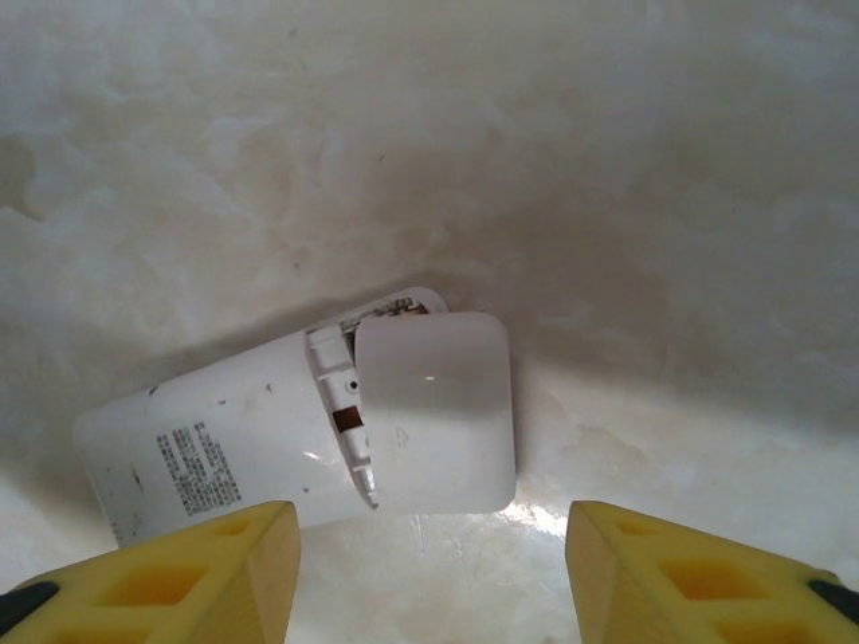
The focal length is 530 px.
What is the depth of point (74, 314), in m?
0.18
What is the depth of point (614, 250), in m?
0.13
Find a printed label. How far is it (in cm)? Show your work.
Position in the image: (207, 489)
Opposite edges: (182, 428), (215, 507)
Apparent size = sqrt((215 - 182)^2 + (507 - 428)^2) = 86 px
Real size ≈ 2.5 cm
Depth = focal length * real size / apparent size = 530 * 2.5 / 86 = 15.4 cm
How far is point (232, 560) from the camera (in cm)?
6.9
